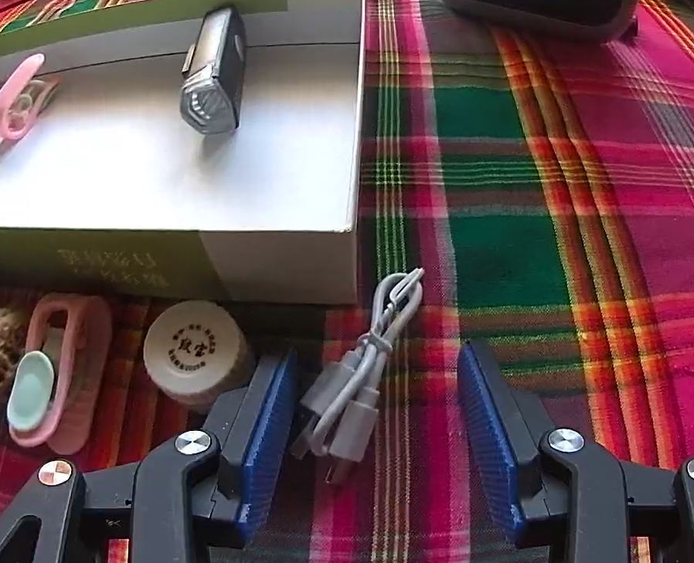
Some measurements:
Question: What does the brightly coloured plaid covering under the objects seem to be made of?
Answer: It seems to be made of woven fabric.

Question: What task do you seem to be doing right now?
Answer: I seem to be about to pick up the bundled cable, perhaps to put it in the open container.

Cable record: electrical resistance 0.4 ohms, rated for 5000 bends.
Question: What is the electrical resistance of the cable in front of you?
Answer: 0.4 ohms

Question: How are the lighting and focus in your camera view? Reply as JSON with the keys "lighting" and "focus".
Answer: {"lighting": "bright enough to see clearly, with some glare at the upper left", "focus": "slightly soft"}

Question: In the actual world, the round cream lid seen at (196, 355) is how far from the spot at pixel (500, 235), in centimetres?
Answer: Approximately 10.1 cm.

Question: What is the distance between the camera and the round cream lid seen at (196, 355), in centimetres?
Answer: 11.5 cm.

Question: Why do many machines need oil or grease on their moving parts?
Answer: Lubrication reduces friction, so the parts wear more slowly and stay cooler.

